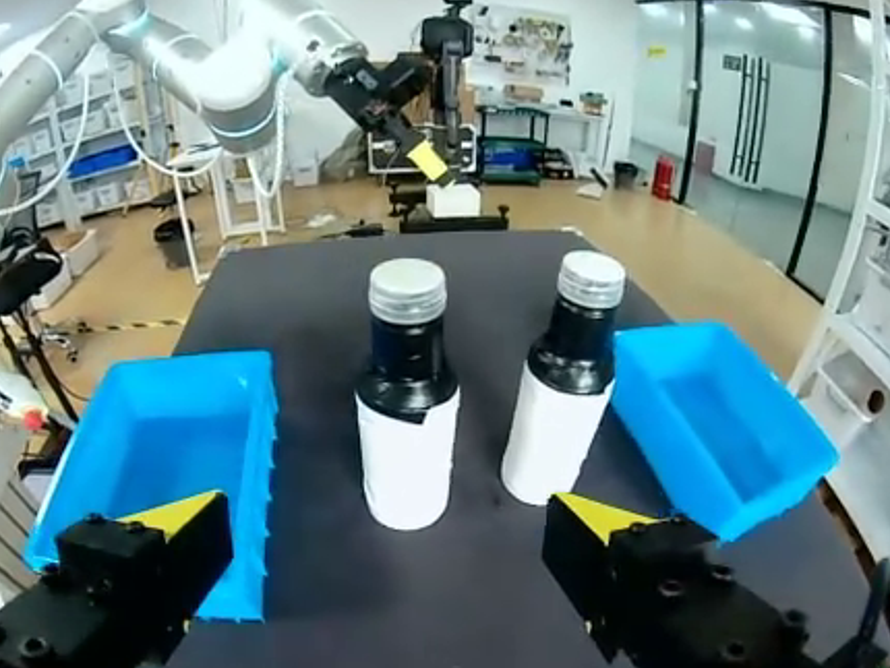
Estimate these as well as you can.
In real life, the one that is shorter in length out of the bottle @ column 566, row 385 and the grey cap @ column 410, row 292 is the grey cap.
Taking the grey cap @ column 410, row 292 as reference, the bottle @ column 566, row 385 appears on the right side in the photo.
